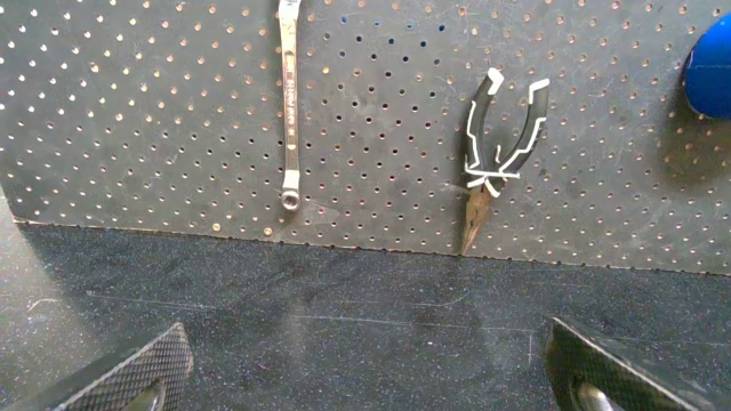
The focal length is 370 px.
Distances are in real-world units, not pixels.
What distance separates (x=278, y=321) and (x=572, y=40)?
0.322 m

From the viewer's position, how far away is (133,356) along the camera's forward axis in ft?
0.248

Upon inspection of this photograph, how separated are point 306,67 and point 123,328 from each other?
24.7 centimetres

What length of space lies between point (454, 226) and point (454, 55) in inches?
6.22

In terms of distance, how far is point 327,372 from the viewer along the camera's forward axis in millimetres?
255

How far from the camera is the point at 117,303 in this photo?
0.295 metres

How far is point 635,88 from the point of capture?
0.304 m

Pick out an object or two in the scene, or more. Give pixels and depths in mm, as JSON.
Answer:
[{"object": "blue tape roll", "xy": [711, 69], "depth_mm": 287}]

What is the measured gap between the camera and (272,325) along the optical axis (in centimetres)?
28.7

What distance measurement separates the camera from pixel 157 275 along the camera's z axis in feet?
1.069

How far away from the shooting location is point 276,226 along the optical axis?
0.371m

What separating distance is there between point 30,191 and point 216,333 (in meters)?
0.258

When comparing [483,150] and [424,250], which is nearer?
[483,150]

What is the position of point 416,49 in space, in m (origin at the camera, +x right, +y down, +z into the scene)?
(0.047, -0.126, 0.297)

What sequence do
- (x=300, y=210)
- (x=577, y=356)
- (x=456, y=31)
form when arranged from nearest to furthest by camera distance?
(x=577, y=356) < (x=456, y=31) < (x=300, y=210)

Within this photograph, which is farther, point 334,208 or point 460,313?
point 334,208

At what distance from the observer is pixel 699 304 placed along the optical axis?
13.39 inches

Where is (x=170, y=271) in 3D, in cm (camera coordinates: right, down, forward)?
(-16.8, 5.8, 33.2)
